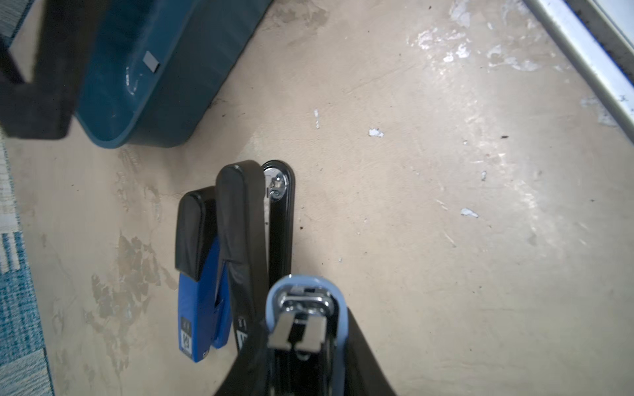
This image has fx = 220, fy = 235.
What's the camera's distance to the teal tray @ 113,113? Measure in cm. 24.0 centimetres or so.
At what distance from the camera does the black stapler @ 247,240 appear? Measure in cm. The depth is 14.6 centimetres.
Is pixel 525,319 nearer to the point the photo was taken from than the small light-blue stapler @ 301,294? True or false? False.
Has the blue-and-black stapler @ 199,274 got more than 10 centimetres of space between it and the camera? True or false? True.
